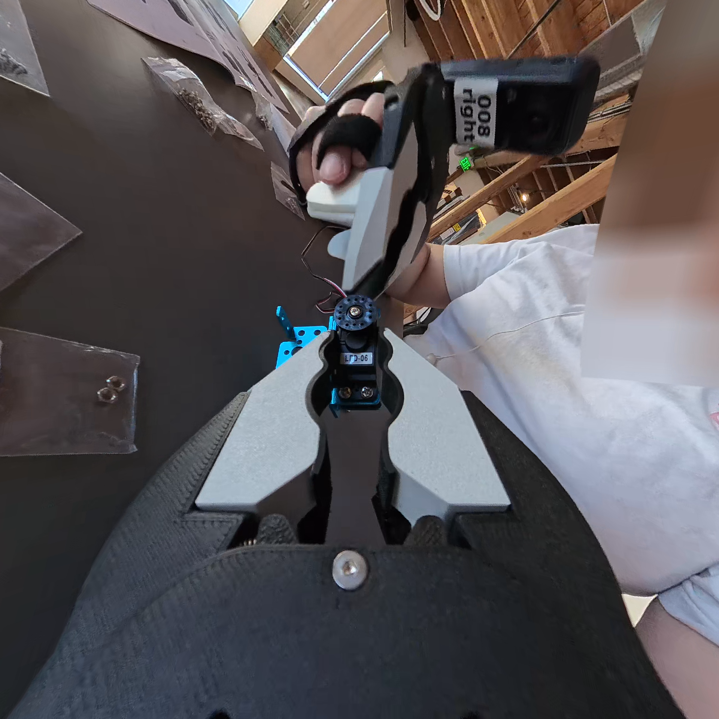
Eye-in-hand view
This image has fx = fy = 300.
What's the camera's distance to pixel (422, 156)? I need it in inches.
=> Roughly 7.6in.
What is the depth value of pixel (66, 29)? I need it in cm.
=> Roughly 17.6cm from the viewpoint.
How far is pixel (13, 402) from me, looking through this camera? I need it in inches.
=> It's roughly 3.3in from the lens.
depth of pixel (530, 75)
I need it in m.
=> Roughly 0.168m from the viewpoint.
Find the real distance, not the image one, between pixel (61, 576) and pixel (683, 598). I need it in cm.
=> That's roughly 35.8cm.
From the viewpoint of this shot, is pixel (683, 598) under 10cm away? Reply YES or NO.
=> NO.
